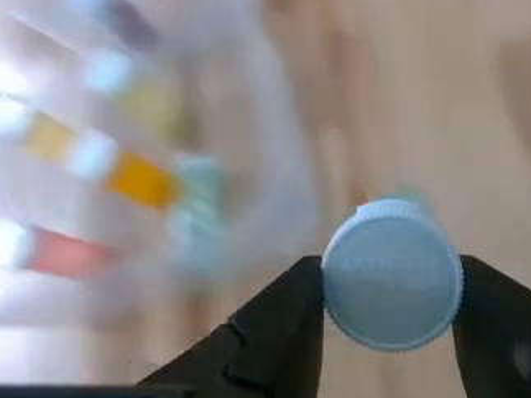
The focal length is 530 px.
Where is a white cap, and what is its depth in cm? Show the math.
Location: (390, 273)
Opposite edges: (377, 199), (405, 349)
Apparent size = √((405 - 377)² + (349 - 199)²) = 153 px
Actual size ≈ 2.8 cm
Depth = focal length · actual size / apparent size = 530 · 2.8 / 153 = 9.7 cm
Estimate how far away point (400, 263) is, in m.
0.094
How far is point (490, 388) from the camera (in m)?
0.084
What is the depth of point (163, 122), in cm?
36.0
